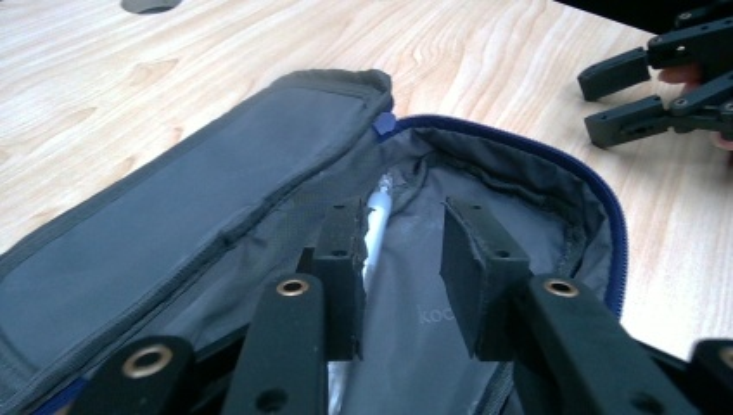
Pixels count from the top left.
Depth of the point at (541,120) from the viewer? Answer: About 25.9 cm.
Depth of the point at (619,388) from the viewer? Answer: About 4.8 cm.
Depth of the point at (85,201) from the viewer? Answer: About 18.9 cm.
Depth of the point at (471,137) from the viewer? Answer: About 19.0 cm.
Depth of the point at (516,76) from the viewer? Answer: About 28.8 cm.
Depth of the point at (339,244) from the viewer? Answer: About 8.2 cm.
